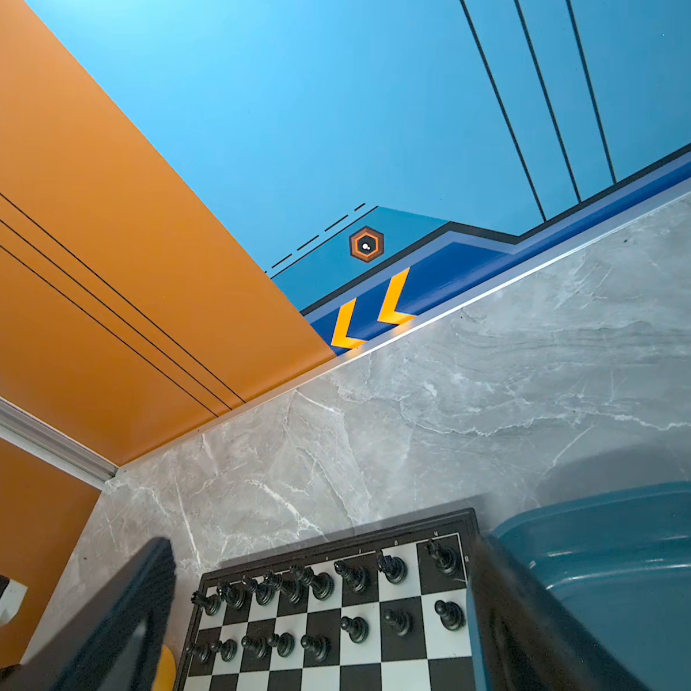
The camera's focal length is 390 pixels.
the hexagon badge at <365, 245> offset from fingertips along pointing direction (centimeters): 42.4
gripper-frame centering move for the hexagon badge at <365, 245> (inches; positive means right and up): (2.5, -1.5)
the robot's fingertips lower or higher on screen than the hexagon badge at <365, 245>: lower
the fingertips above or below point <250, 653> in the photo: above
